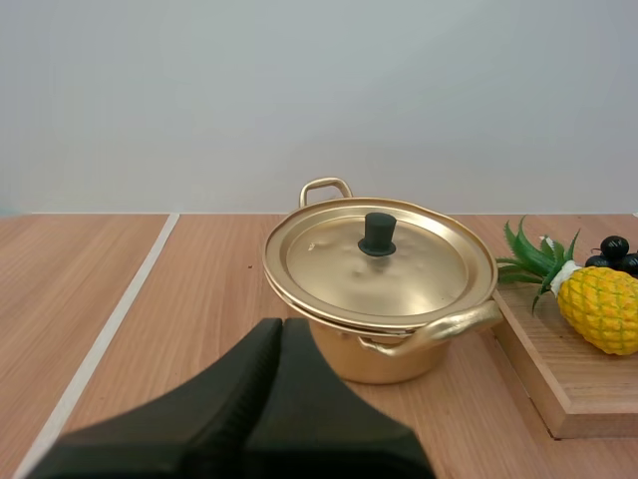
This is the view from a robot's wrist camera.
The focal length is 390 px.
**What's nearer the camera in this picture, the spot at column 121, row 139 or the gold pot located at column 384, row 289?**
The gold pot located at column 384, row 289

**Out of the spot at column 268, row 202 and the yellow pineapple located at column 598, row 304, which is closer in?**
The yellow pineapple located at column 598, row 304

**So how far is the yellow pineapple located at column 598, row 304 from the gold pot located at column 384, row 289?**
0.159 m

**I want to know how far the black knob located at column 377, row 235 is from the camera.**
0.273 m

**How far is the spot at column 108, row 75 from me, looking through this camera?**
0.400 m

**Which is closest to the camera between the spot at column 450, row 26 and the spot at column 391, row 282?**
The spot at column 391, row 282

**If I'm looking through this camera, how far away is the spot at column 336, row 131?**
0.443 m

